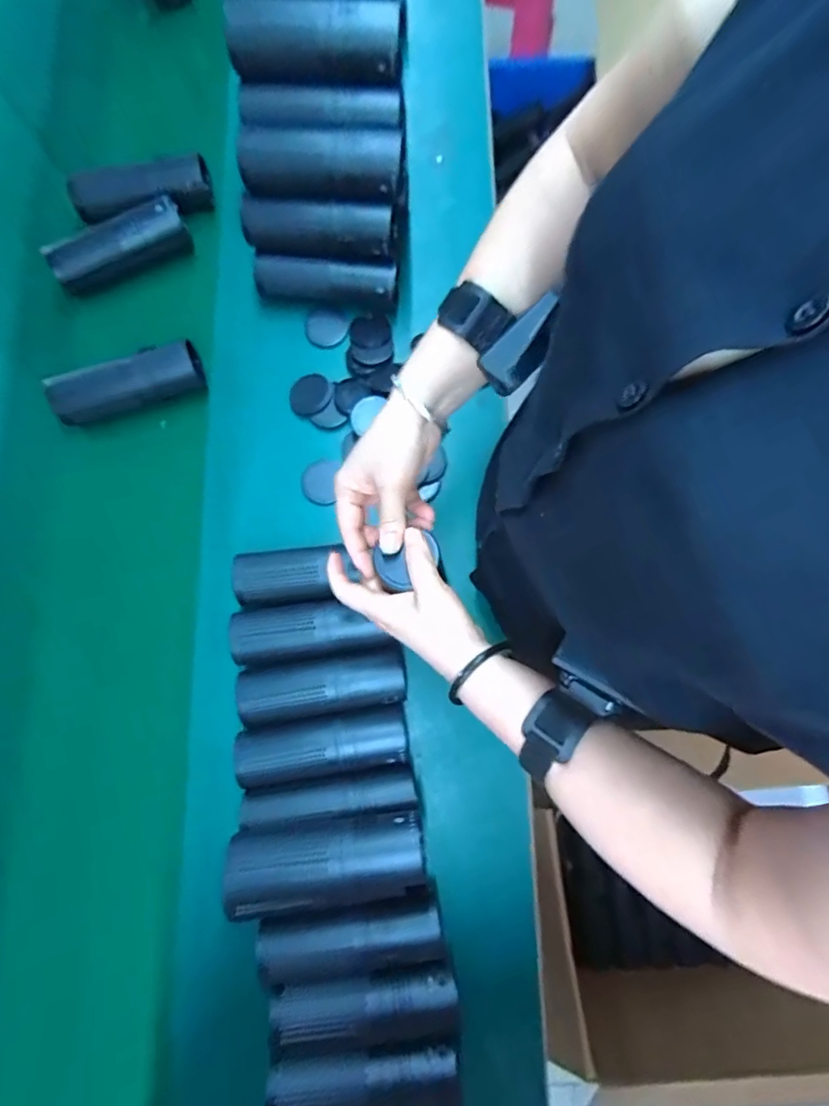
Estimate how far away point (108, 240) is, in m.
0.615
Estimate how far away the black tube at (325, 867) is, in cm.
45.2
